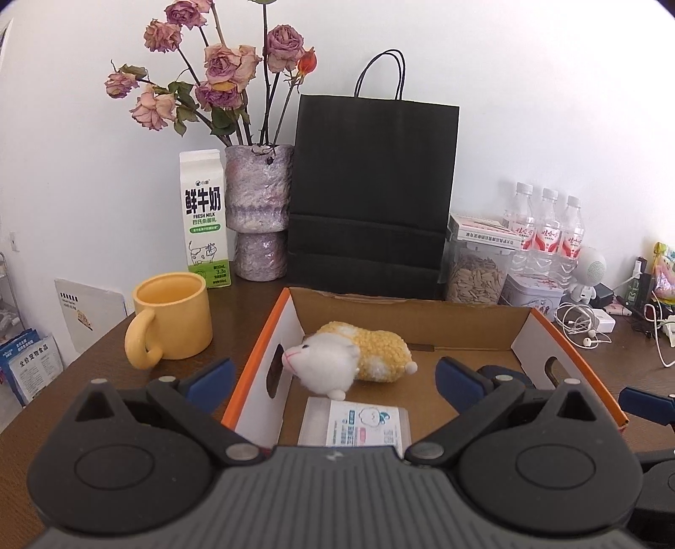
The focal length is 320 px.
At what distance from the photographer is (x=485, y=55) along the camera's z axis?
1.424ft

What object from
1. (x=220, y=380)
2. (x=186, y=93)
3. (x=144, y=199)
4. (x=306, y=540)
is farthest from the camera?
(x=144, y=199)

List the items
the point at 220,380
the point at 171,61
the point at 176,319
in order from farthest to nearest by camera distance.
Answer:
the point at 171,61
the point at 176,319
the point at 220,380

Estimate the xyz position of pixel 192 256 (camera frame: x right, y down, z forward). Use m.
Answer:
(-0.236, -0.043, 0.481)

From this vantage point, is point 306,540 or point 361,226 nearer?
point 306,540

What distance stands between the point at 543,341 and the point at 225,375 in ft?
1.20

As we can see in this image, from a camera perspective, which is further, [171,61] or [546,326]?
[171,61]

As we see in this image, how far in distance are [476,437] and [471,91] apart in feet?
1.99

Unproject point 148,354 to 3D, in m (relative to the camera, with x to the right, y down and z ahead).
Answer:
(-0.204, 0.079, 0.294)

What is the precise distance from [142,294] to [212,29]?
563mm

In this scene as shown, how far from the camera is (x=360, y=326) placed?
38.7 centimetres

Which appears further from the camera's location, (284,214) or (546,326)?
(284,214)

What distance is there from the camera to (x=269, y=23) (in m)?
0.46

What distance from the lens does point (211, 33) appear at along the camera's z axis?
47.1cm

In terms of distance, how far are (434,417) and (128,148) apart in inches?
32.74

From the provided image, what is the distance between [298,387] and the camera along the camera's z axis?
12.42 inches

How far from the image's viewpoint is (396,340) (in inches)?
12.34

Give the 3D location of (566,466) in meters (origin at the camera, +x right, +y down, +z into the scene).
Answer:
(0.047, 0.038, 0.043)

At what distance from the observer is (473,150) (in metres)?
0.51

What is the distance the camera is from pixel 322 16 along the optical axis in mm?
449

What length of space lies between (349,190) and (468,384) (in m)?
0.41

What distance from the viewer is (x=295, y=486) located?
4.8 centimetres

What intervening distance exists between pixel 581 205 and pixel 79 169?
50.61 inches
